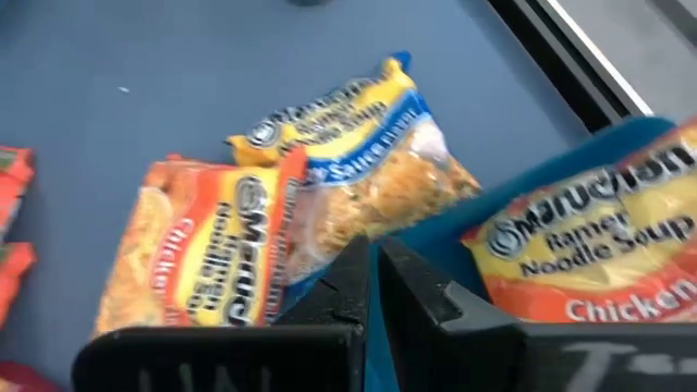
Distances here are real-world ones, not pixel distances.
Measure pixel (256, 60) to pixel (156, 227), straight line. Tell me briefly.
Straight line: 14.5 centimeters.
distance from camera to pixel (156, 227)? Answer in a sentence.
Its depth is about 20.0 centimeters.
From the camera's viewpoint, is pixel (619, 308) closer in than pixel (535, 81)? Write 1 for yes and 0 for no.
1
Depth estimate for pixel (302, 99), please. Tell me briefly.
25.6 centimeters from the camera.
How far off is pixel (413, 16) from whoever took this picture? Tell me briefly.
About 26.9 centimeters from the camera.
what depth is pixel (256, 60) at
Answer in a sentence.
I'd say 27.0 centimeters.
